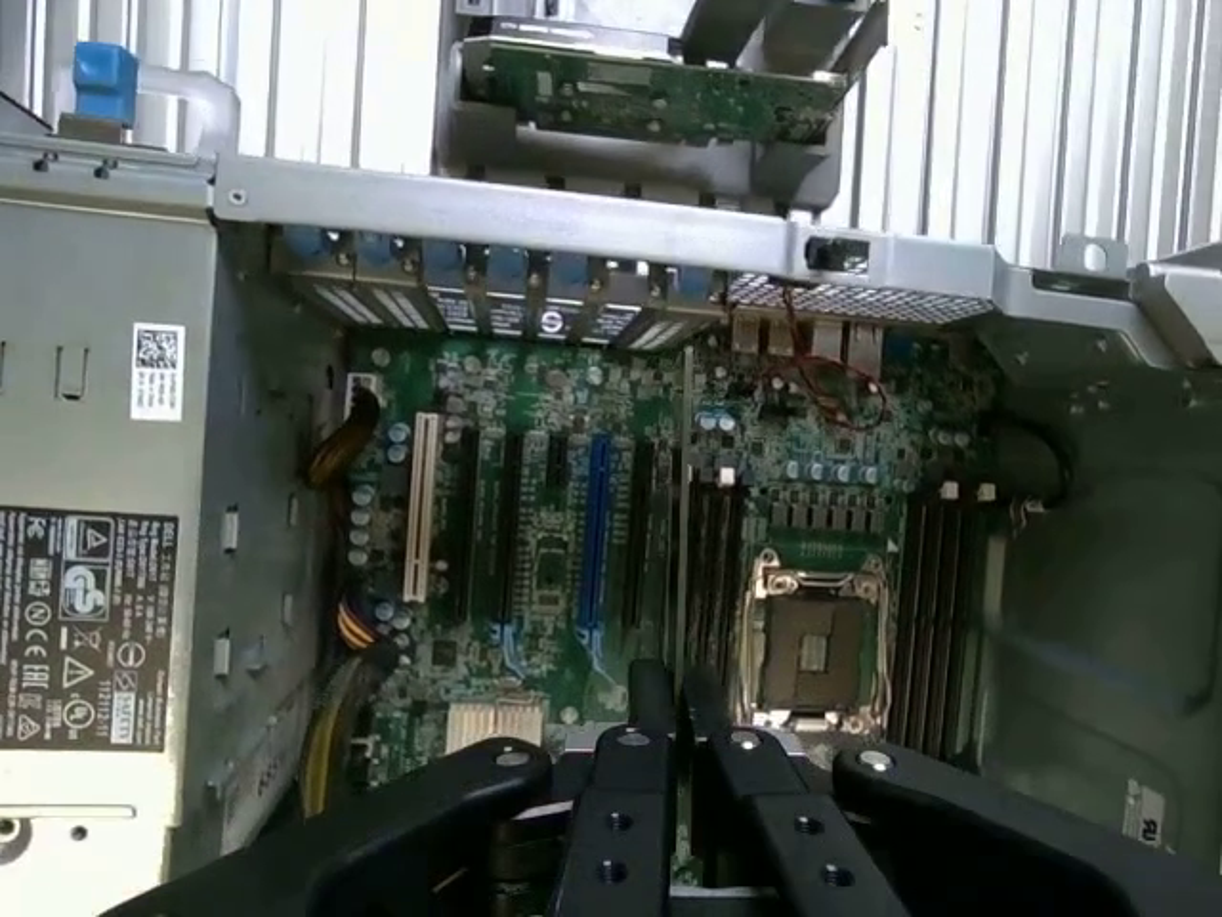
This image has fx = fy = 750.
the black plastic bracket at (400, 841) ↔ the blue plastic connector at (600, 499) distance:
27.8cm
